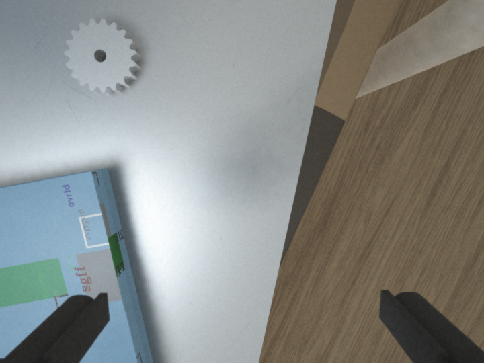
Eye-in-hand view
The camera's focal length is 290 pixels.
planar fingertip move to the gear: 11.5 centimetres to the left / 11.6 centimetres up
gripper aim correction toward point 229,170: 1.2 centimetres to the left / 2.5 centimetres up
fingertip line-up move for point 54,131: 15.7 centimetres to the left / 5.7 centimetres up
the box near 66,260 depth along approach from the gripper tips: 12.5 centimetres
